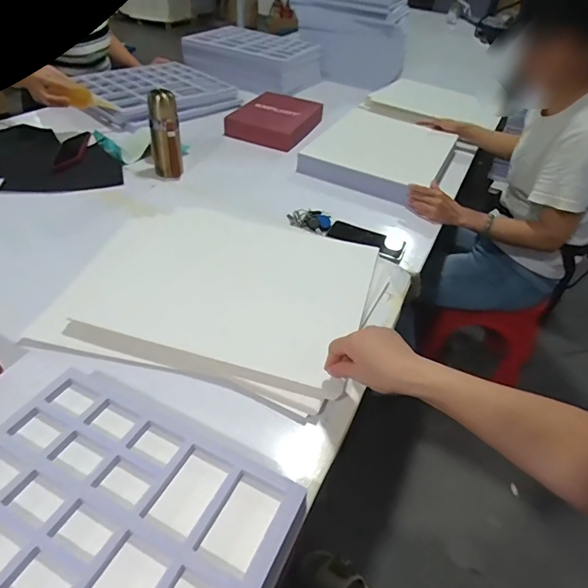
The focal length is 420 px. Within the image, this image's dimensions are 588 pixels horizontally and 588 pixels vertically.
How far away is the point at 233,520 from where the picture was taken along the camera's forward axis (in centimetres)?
43.2

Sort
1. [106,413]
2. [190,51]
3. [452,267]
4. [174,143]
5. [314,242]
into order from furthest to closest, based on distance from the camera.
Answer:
[190,51], [452,267], [174,143], [314,242], [106,413]

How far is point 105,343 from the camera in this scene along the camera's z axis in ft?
2.081

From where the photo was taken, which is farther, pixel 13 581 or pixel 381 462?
pixel 381 462

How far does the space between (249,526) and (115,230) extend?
0.691 meters

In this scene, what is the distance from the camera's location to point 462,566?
1.103m

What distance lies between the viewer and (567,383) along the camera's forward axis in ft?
5.821

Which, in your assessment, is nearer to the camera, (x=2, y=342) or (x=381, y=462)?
(x=2, y=342)

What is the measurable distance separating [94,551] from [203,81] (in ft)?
4.894

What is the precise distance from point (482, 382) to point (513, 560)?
0.977 m

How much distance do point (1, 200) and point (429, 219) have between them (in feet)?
3.282

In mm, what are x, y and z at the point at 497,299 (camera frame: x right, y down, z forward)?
(573, 15, 1172)

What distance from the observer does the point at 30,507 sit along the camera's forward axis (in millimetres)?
433

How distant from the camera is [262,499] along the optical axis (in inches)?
17.62

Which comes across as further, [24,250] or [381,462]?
[381,462]

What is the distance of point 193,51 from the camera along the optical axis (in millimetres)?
1656

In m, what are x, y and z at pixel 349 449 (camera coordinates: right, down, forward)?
(0.163, 0.458, 1.228)

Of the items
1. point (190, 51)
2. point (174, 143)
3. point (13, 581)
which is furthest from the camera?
point (190, 51)

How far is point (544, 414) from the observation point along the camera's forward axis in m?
0.405

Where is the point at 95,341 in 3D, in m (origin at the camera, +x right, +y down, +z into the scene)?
(-0.304, 0.073, 0.636)

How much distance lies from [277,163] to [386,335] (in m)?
0.847

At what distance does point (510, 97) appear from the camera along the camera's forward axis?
4.098 feet

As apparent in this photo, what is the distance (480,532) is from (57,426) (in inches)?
44.71
